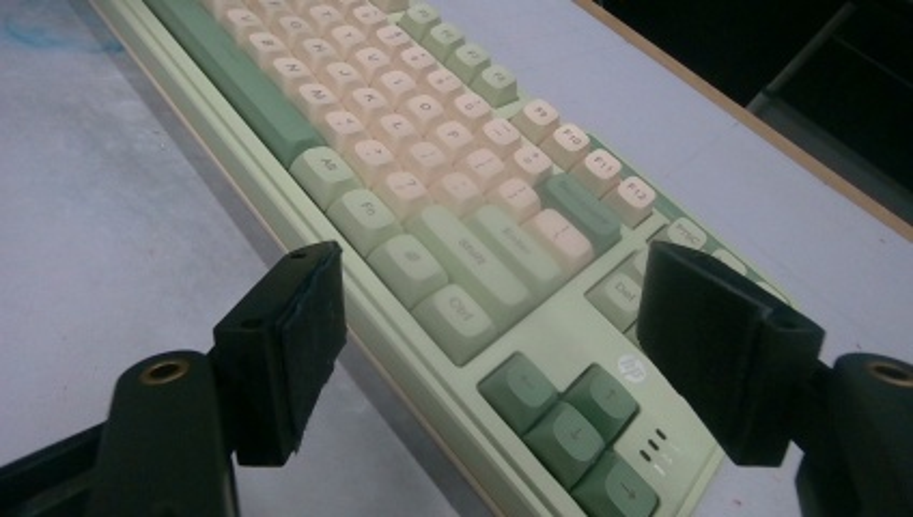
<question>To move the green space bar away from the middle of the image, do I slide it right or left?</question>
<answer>Left</answer>
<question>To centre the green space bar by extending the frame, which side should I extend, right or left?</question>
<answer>Left</answer>
